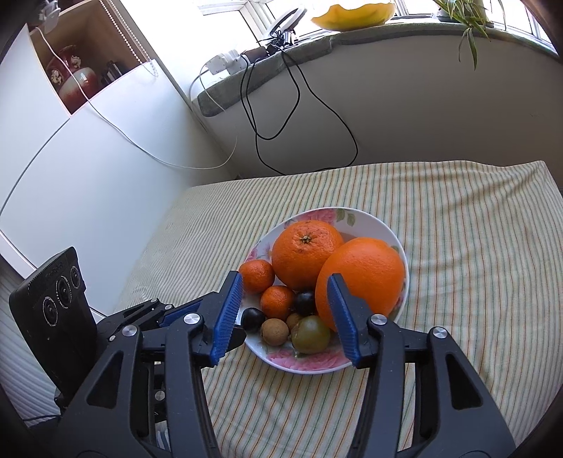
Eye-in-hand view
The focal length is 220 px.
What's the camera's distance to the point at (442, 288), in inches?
Around 6.2 inches.

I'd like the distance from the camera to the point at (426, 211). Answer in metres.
Around 0.215 metres.

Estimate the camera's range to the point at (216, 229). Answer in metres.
Around 0.377 metres.

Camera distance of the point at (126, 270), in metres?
Around 0.436 metres.

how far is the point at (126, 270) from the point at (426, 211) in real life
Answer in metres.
Around 0.619 metres.

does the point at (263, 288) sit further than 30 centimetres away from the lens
No.

